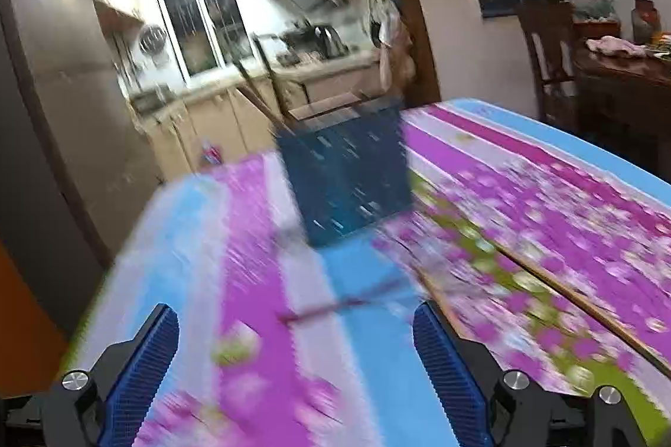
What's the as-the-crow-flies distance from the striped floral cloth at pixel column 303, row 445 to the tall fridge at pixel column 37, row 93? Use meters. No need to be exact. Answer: 0.90 m
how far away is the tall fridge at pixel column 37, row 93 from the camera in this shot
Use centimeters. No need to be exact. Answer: 69 cm
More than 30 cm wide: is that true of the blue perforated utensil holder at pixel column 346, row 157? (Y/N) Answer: N
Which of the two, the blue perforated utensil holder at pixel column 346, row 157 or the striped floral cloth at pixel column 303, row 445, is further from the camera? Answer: the blue perforated utensil holder
